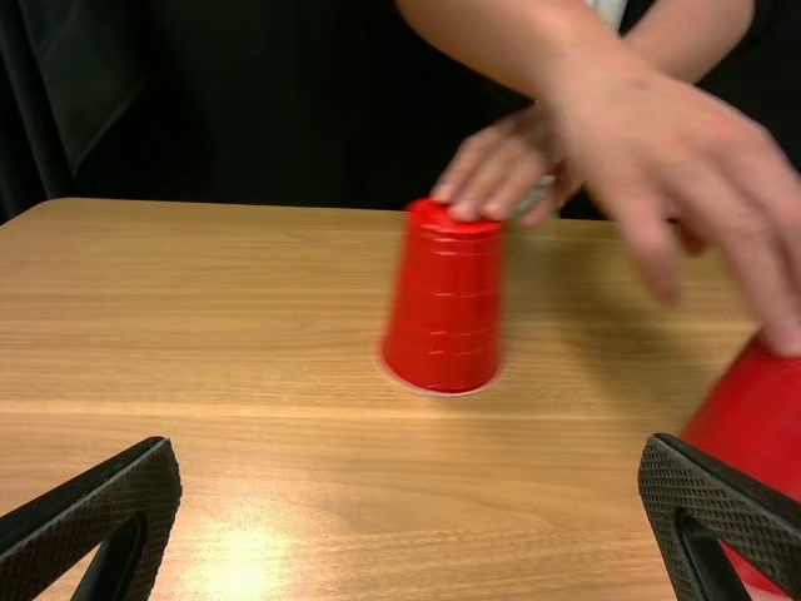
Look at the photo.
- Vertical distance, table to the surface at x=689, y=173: 16.7 centimeters
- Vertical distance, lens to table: 22.9 centimeters
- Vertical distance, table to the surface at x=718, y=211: 15.5 centimeters
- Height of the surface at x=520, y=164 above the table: 13.8 centimeters
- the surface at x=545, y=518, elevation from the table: 0.0 centimeters
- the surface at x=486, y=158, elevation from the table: 13.9 centimeters
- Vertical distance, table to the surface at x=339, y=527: 0.0 centimeters
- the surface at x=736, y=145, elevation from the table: 18.1 centimeters
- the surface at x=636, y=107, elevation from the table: 18.9 centimeters
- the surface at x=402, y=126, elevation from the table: 8.5 centimeters
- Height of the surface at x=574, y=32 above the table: 21.9 centimeters
